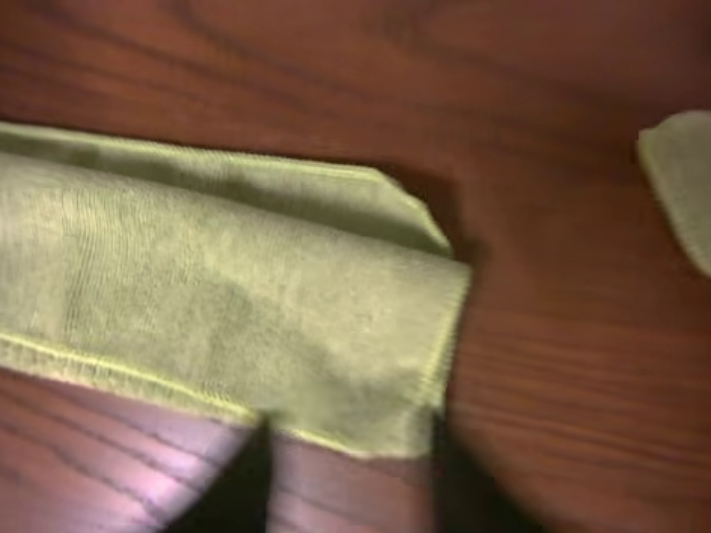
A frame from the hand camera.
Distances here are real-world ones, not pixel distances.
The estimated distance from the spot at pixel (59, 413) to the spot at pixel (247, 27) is 0.202 metres.
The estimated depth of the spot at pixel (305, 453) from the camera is 0.215 metres.
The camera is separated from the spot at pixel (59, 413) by 0.228 metres.
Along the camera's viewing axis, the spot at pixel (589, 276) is 0.205 metres out.
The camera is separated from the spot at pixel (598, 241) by 0.205 metres.
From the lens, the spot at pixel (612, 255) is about 0.204 metres away.
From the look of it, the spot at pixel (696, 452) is 0.198 metres from the camera.
